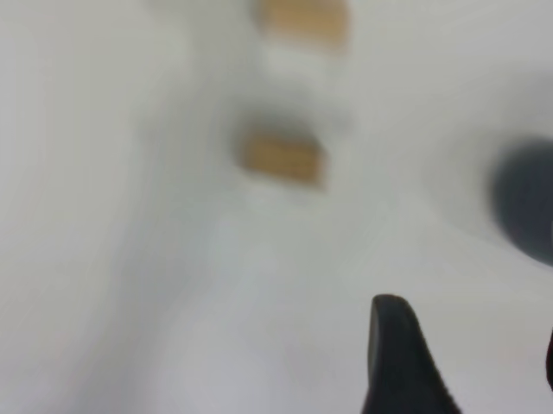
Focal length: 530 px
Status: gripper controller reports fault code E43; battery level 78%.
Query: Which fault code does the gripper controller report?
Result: The gripper controller reports fault code E43.
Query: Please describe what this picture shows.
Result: The picture shows a blurred view of a pale surface with two orange-brown block-like objects, a dark rounded shape at the right edge, and a black gripper finger at the bottom.
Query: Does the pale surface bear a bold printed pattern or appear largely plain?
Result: The pale surface appears largely plain, with only soft shading visible.
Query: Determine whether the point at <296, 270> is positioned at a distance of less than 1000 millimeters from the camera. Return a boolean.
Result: True
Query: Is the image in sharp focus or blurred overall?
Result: The image is blurred overall.
